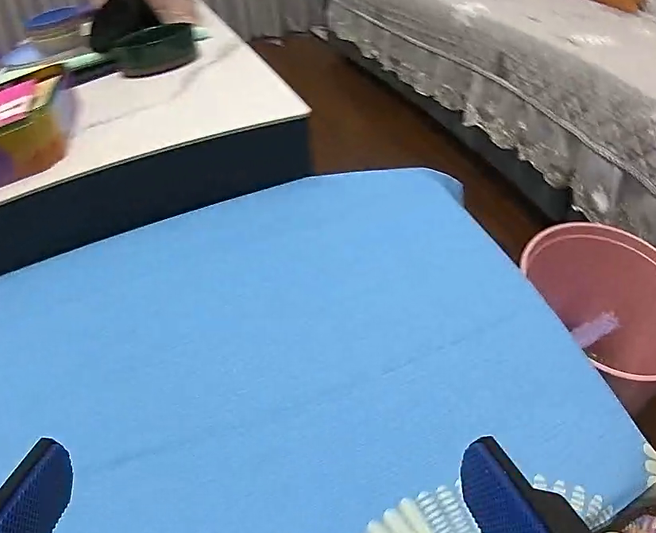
(1) How far away does point [112, 174] sit from the point where this was shot?
Solution: about 50.1 cm
(2) How far into the scene is point [555, 476], counting from the camera?
Solution: about 31.2 cm
(3) Which is the closer of the two, the blue table located at [205, 342] or point [612, 231]?
Solution: the blue table located at [205, 342]
(4) Quick one: depth of point [306, 398]?
Solution: about 38.0 cm
